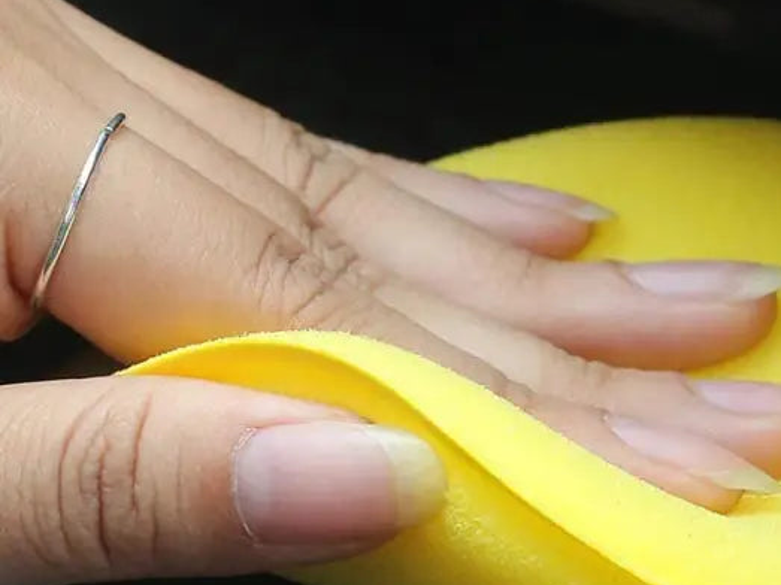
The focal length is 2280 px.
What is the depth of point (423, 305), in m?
0.236
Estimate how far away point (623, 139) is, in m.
0.259
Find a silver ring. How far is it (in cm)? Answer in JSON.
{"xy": [72, 212], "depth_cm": 22.1}
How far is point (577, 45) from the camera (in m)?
0.286
